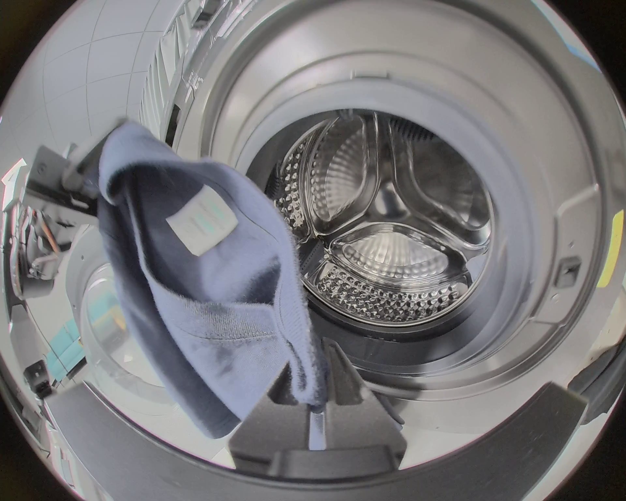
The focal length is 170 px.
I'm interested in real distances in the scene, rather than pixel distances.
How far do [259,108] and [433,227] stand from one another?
1.273 ft

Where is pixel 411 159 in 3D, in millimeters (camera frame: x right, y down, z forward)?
(196, -181, 285)

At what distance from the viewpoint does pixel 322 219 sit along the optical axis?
50.1cm

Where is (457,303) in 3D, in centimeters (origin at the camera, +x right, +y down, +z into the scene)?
(18.3, 6.8, 16.9)

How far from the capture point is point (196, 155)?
18.4 centimetres

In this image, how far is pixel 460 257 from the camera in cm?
31.7

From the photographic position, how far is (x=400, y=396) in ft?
0.630

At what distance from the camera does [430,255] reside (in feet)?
1.189

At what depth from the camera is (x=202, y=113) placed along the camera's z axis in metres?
0.137

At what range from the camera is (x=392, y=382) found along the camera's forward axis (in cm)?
19.1

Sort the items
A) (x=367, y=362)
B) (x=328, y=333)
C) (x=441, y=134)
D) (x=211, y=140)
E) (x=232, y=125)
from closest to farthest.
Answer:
(x=441, y=134)
(x=232, y=125)
(x=211, y=140)
(x=367, y=362)
(x=328, y=333)

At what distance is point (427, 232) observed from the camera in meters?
0.343

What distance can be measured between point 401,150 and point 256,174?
0.296 meters

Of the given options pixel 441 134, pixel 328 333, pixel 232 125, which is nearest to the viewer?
pixel 441 134

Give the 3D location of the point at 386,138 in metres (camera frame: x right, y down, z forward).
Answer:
(0.155, -0.235, 0.302)

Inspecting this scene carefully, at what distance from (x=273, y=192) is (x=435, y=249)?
0.377 meters

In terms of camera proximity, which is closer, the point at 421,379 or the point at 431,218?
the point at 421,379

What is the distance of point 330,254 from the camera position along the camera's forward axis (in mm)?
535

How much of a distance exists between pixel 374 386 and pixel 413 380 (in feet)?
0.280

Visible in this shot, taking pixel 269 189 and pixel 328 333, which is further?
pixel 328 333

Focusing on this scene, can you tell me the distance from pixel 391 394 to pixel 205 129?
17.78 inches

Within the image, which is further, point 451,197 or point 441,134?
point 451,197

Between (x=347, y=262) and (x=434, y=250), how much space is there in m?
0.242
